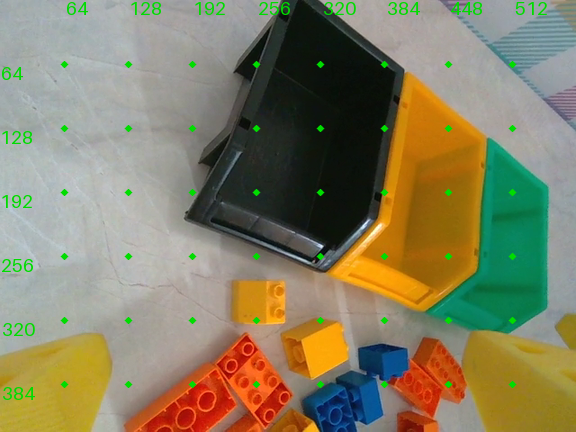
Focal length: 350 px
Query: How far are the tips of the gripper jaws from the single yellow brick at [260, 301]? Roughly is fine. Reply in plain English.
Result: That's about 17 centimetres.
